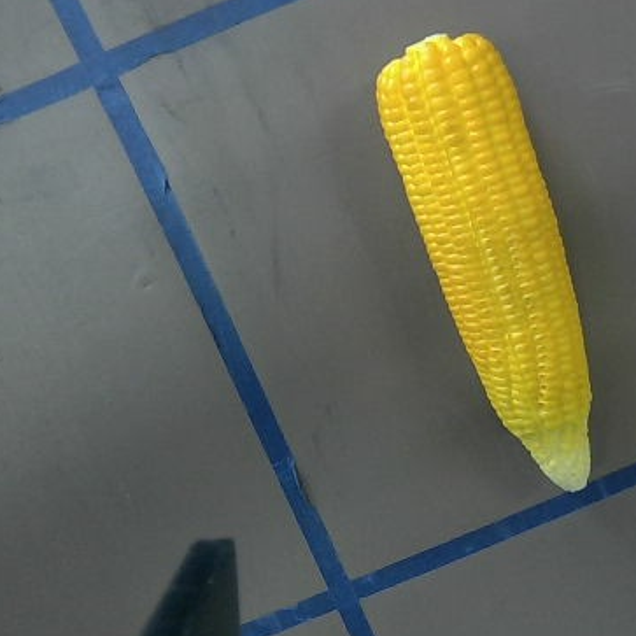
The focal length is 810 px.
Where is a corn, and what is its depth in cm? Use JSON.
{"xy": [451, 113], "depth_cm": 28.1}
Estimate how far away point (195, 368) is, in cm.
33.3
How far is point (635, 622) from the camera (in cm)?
36.5
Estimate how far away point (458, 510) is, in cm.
35.1
